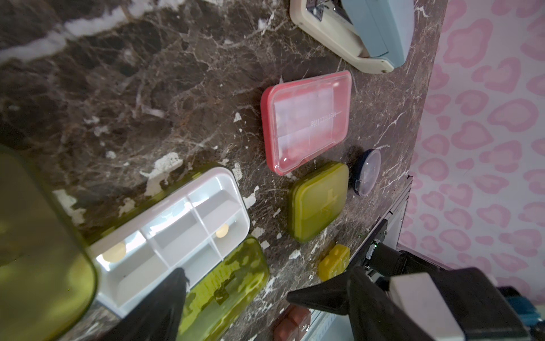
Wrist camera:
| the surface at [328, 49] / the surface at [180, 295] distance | 21.9 cm. |
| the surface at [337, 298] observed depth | 20.6 cm. |
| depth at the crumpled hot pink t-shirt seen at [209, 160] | Crumpled hot pink t-shirt not found. |
